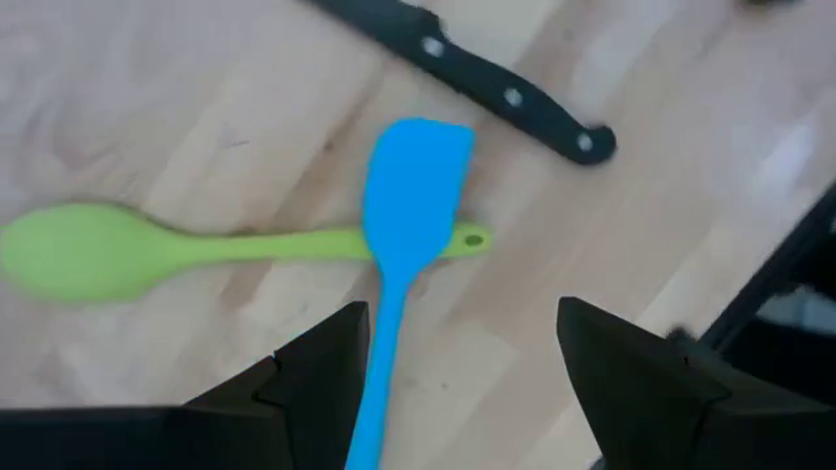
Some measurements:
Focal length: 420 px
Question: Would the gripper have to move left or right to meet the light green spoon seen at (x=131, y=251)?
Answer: left

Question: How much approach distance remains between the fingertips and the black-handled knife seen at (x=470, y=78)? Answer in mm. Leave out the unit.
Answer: 90

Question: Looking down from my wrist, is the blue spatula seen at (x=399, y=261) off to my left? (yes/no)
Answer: Yes

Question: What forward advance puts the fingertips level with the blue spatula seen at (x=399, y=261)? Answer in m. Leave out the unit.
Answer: 0.073

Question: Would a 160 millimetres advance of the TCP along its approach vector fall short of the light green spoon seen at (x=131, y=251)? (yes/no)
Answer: No

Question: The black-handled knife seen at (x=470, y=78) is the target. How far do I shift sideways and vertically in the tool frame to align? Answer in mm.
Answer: right 10, up 58

